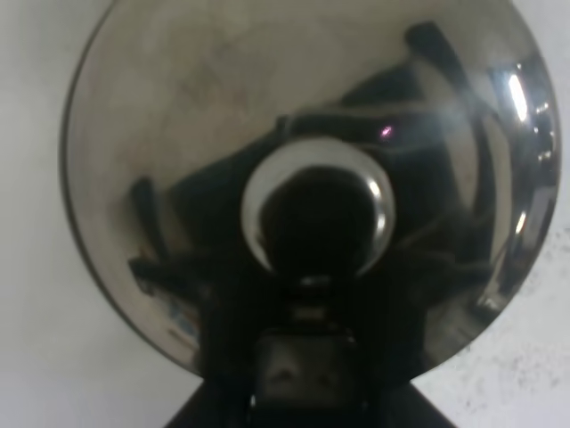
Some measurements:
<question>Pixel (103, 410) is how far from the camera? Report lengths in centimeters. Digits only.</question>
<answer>21.8</answer>
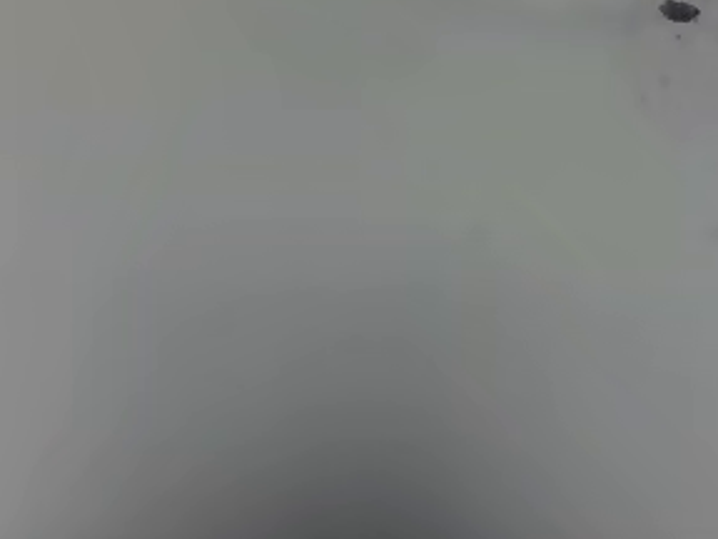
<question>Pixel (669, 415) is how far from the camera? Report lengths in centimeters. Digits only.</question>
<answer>37.6</answer>
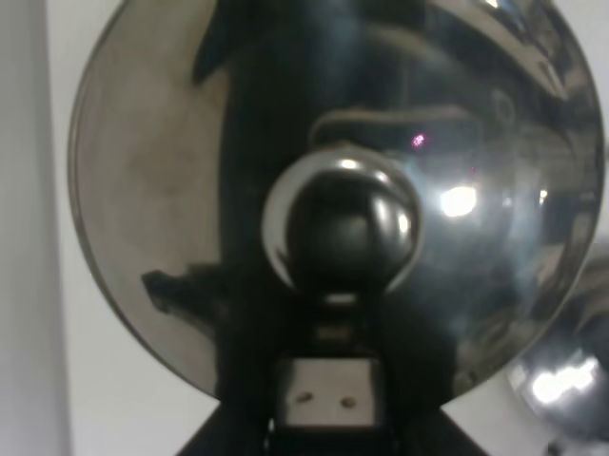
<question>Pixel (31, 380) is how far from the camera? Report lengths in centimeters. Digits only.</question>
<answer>41.6</answer>
